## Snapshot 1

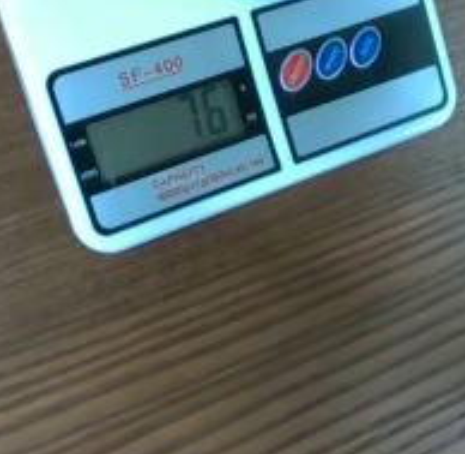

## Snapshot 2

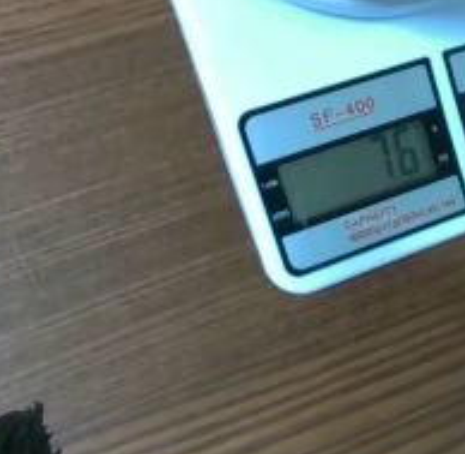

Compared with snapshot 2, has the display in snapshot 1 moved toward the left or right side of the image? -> Left.
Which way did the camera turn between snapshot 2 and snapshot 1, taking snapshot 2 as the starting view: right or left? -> Right.
